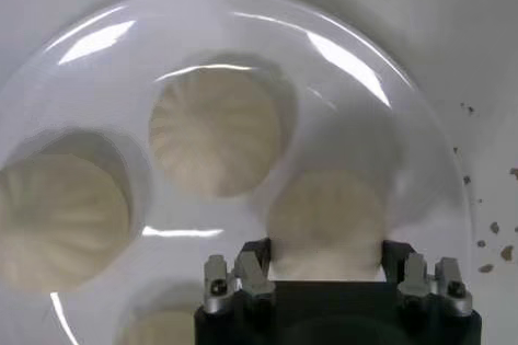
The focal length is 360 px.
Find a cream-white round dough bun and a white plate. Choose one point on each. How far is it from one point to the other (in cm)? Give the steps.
Cream-white round dough bun: pixel (49, 211), depth ≈ 19.4 cm
White plate: pixel (359, 119), depth ≈ 24.1 cm
Difference in the image plane ≈ 18.4 cm
Depth difference = 24.1 − 19.4 = 4.7 cm
Total distance = √(difference in the image plane² + depth difference²) = √(18.4² + 4.7²) = 19.0 cm
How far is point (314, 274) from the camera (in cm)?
22.4
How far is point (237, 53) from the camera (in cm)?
23.3
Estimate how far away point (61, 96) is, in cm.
22.0
